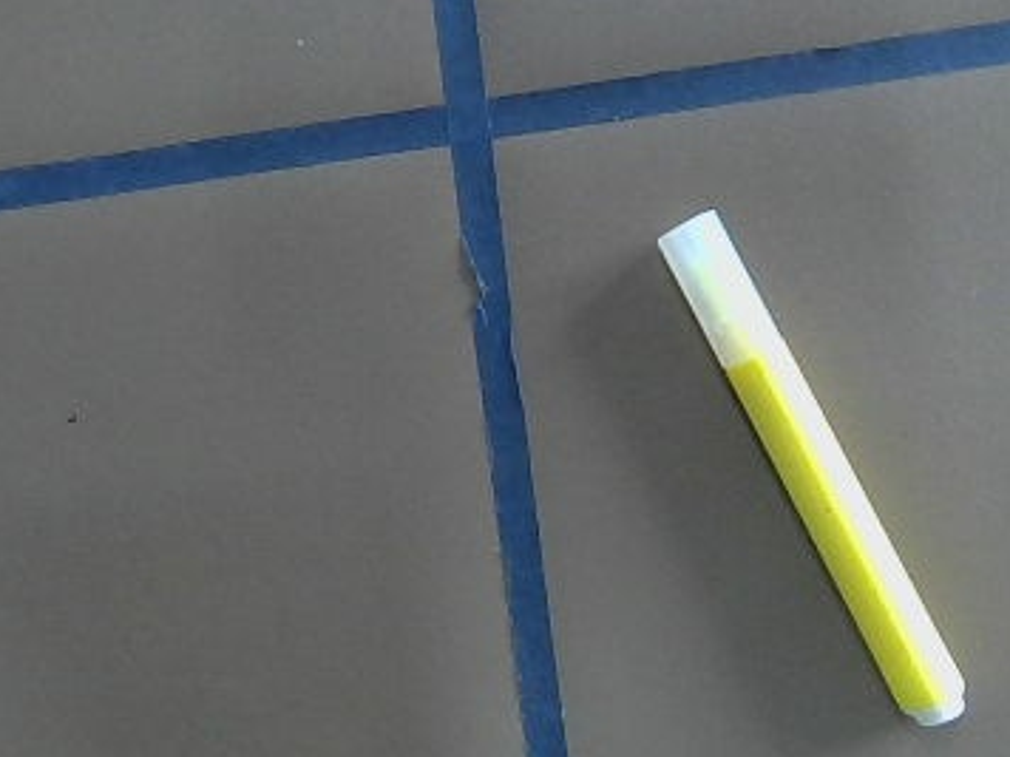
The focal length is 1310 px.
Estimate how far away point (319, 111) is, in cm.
32.5
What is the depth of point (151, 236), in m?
0.33
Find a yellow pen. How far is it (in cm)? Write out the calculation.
Location: (889, 613)
Endpoints: (685, 222), (946, 722)
Span in pixels = sqrt((946 - 685)**2 + (722 - 222)**2) = 564 px
Physical span ~ 13.2 cm
Depth = focal length * physical span / span in pixels = 1310 * 13.2 / 564 = 30.7 cm
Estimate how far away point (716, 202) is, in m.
0.32
